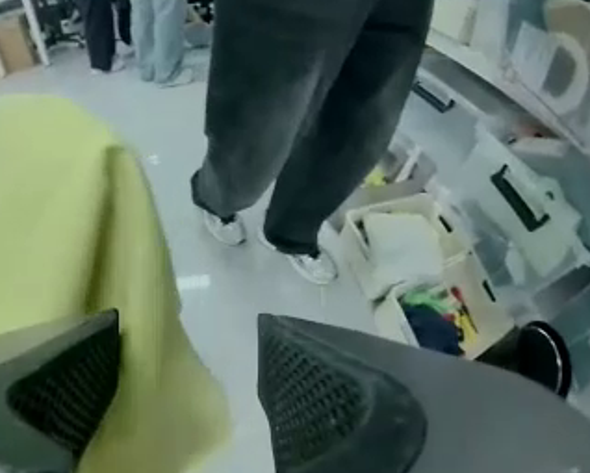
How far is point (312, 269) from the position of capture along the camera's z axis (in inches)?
36.70

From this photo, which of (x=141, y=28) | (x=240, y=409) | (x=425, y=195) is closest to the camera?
(x=240, y=409)

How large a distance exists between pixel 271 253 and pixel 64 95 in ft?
5.552

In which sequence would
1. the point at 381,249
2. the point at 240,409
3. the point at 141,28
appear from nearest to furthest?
1. the point at 240,409
2. the point at 381,249
3. the point at 141,28

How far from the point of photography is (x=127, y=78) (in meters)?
1.446

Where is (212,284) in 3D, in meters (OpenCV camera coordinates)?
(-0.243, 0.153, 0.842)

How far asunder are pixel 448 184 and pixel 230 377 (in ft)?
2.868

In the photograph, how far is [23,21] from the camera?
1143 millimetres

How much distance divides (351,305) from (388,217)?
28.3 centimetres

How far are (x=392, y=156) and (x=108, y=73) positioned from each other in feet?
6.262

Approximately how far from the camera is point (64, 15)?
1460mm

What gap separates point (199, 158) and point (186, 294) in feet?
2.009

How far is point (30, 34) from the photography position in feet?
4.219

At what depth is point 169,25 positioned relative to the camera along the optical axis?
3.757ft

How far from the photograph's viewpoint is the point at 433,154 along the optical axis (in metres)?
0.964

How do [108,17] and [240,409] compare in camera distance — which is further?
[108,17]

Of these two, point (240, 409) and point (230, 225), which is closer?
point (240, 409)

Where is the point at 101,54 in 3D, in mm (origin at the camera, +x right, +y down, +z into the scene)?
(-1250, -1242, 1329)

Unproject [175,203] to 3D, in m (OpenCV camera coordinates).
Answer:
(-0.436, -0.117, 0.971)

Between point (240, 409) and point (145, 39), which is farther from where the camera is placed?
point (145, 39)

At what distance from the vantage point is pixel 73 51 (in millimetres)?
1671

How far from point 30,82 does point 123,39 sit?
2.817 ft

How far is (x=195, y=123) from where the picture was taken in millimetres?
1263
